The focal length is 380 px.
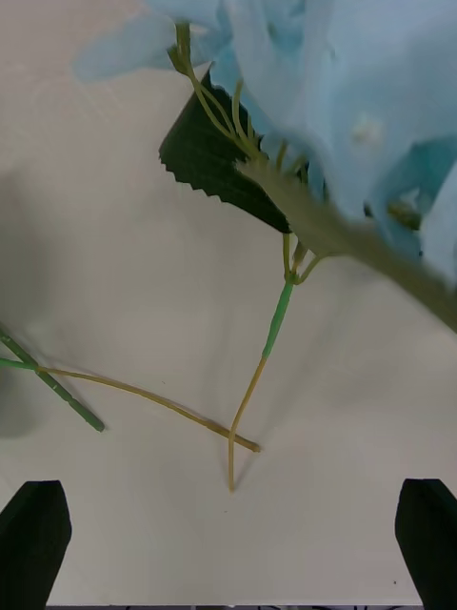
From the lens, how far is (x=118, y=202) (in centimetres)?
20.2

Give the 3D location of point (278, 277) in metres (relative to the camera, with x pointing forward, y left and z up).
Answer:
(0.190, -0.028, 0.014)

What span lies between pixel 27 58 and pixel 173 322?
15.6 cm

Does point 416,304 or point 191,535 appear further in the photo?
point 191,535

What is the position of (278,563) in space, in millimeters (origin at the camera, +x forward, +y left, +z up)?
(273, -40, -190)

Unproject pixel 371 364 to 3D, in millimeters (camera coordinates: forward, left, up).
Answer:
(191, -76, -30)

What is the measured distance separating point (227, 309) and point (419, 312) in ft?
0.312

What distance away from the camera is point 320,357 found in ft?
0.653

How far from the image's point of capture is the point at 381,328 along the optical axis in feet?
0.600

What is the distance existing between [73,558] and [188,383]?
0.271m

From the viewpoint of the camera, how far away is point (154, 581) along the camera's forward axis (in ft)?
1.102

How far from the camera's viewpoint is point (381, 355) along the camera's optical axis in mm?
188

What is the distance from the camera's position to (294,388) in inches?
8.32

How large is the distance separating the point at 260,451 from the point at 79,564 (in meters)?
0.267

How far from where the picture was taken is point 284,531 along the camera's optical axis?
10.16 inches

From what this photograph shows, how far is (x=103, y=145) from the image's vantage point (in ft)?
0.631

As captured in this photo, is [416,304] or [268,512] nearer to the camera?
[416,304]

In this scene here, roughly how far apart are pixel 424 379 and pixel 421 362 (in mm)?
10

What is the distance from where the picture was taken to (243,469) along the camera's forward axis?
0.248 metres

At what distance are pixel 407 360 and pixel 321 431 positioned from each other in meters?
0.066
